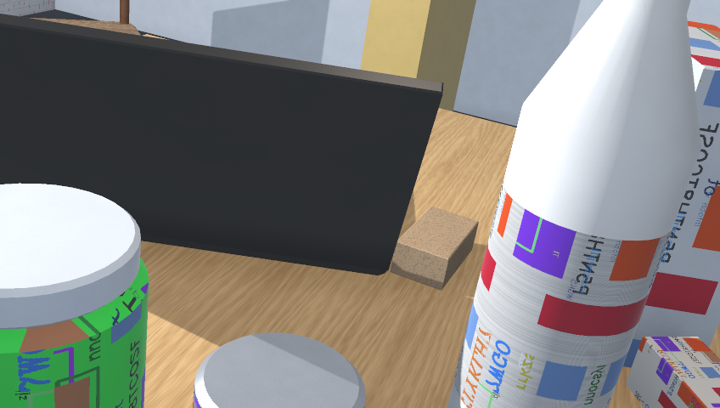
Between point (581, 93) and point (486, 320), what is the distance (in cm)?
11.4

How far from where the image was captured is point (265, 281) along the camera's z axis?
1.743ft

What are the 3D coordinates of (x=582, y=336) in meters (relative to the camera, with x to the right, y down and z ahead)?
(0.096, 0.057, 0.337)

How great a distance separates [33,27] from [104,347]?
0.20 meters

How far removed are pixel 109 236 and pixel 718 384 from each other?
343mm

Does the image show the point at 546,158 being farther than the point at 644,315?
No

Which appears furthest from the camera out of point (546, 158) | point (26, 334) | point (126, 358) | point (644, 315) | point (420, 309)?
point (420, 309)

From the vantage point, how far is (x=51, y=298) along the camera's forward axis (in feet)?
0.79

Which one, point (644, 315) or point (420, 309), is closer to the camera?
point (644, 315)

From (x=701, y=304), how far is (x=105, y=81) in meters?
0.37

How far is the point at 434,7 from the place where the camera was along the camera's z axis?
2.57m

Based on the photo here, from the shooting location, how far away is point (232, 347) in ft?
1.32

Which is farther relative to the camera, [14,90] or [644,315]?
[644,315]

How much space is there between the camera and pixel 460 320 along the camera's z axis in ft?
1.72

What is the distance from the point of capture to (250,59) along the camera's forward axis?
1.273 feet

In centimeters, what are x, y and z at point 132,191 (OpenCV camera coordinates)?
(-14.6, -0.8, 50.2)

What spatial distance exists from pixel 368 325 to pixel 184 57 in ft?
0.69

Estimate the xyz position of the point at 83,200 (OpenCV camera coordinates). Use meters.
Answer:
(-0.105, -0.001, 0.295)

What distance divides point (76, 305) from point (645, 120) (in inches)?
8.56

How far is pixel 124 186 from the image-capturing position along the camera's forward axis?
498 millimetres

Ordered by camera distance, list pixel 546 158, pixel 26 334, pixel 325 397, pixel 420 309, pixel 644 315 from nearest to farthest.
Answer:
pixel 26 334, pixel 546 158, pixel 325 397, pixel 644 315, pixel 420 309

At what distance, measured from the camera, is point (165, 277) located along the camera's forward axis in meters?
0.52

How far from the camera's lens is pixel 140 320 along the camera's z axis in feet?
0.92
